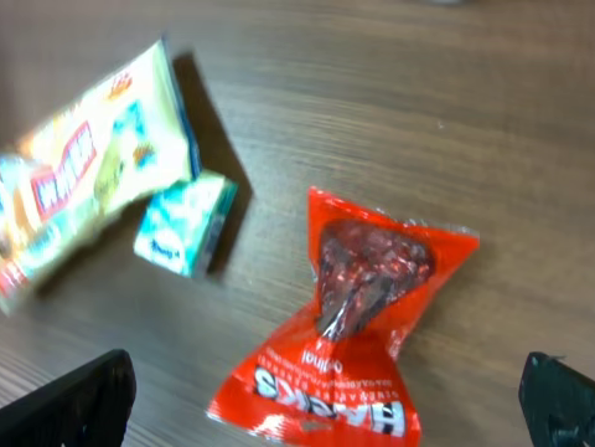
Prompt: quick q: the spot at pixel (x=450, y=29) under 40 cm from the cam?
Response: Yes

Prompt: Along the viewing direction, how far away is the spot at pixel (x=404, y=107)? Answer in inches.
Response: Around 10.9 in.

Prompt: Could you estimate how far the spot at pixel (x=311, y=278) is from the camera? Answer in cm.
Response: 28.3 cm from the camera.

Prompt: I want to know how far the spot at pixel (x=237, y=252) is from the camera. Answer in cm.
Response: 30.4 cm, roughly.

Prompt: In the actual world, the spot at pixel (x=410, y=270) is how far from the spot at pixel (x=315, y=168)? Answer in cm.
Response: About 11.0 cm, straight-line.

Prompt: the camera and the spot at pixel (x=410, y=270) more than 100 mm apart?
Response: Yes

